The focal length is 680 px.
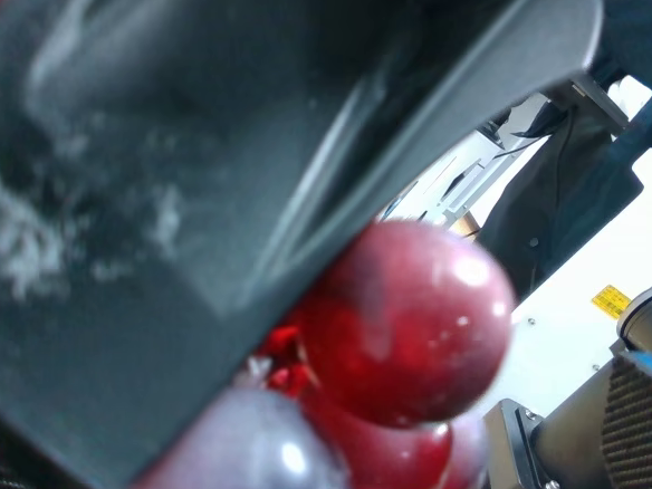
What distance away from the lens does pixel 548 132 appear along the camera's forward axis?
108.8cm

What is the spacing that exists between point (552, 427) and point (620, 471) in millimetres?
399

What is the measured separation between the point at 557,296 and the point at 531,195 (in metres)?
0.272

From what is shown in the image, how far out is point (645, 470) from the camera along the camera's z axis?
106mm

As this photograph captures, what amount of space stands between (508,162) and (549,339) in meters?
0.385

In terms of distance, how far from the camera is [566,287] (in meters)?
0.803

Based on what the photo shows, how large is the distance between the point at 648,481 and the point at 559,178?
0.966 m

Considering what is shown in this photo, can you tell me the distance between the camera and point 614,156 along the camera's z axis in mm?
907

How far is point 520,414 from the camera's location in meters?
0.522

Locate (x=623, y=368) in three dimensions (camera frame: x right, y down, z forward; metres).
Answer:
(0.049, 0.021, 0.113)

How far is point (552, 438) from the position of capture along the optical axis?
0.482 meters

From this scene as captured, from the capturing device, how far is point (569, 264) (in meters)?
0.794

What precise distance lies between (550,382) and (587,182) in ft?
0.922

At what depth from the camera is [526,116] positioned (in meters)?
1.095

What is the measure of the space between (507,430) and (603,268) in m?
0.355

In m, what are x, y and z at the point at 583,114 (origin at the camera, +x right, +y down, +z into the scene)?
(0.378, -0.191, 1.011)

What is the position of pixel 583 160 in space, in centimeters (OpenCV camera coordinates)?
(37.5, -12.3, 100.0)

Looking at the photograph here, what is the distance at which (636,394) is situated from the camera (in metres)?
0.108
